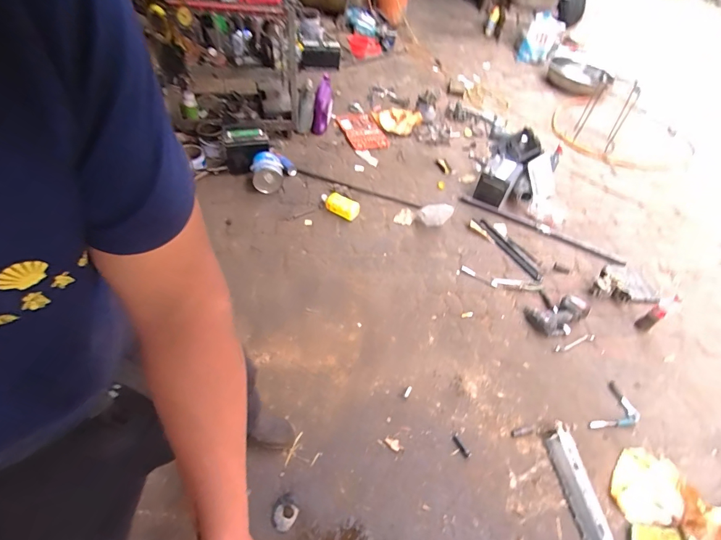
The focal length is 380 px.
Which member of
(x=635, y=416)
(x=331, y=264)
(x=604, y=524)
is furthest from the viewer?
(x=331, y=264)

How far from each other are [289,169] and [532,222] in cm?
139.9

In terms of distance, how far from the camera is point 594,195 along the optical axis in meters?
2.209

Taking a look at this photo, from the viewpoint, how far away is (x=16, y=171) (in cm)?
19.3

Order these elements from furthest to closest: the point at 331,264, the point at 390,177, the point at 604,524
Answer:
the point at 390,177
the point at 331,264
the point at 604,524

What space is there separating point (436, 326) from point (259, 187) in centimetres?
121.6

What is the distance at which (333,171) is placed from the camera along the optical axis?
2.314 m

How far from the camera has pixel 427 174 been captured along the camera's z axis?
2.390m

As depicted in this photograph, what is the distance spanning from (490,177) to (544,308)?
76.8cm

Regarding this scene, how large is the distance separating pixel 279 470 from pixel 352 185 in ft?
5.159

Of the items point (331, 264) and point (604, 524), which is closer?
point (604, 524)

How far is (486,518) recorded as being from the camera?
1111mm

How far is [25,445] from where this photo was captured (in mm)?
363

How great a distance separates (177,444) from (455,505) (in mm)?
1046

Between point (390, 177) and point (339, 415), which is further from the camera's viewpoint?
point (390, 177)

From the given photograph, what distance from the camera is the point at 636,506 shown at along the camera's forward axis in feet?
3.701

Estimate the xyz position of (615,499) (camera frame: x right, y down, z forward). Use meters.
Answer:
(0.785, 0.705, 1.155)

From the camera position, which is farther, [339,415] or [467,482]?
[339,415]

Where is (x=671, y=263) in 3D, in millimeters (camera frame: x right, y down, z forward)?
(1575, -33, 1900)

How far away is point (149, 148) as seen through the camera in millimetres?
261

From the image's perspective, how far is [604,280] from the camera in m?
1.676

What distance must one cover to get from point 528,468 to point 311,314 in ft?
3.128

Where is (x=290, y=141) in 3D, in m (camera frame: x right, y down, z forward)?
(-0.459, -0.844, 2.462)
